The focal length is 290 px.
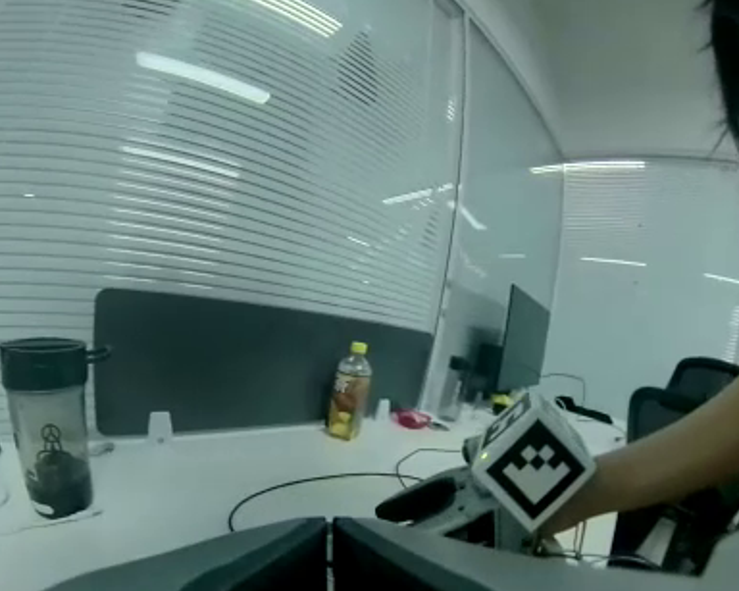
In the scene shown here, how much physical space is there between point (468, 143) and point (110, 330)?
1170 mm

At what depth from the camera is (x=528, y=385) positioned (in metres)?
1.218

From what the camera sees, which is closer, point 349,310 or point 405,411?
point 349,310

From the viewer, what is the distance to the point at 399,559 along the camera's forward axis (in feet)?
0.188

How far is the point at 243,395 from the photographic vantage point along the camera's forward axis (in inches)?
18.92

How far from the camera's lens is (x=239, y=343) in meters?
0.477

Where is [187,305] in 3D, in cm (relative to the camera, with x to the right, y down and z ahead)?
(-29.0, 0.4, 41.7)

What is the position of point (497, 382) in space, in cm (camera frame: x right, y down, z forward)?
(44.5, 27.8, 93.9)

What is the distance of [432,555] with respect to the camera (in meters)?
0.058

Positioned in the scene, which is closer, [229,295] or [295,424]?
[229,295]

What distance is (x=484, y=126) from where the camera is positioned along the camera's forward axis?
111.7cm

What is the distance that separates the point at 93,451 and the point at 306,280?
0.509 meters

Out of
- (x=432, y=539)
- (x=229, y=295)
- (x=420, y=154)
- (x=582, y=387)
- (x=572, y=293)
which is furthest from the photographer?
(x=572, y=293)

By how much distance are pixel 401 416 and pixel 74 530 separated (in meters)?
0.728

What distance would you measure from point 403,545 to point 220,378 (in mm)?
478

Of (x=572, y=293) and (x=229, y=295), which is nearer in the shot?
(x=229, y=295)

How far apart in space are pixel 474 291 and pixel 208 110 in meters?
0.966

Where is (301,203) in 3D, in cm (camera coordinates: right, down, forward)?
(-13.7, -19.6, 60.4)

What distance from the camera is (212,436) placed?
43.7 centimetres

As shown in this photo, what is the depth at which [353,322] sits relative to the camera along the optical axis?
0.654 metres

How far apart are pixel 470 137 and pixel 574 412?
1.373 m

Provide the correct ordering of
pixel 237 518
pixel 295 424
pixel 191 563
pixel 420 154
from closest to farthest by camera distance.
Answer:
pixel 191 563 < pixel 237 518 < pixel 295 424 < pixel 420 154

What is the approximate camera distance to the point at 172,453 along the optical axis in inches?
13.70
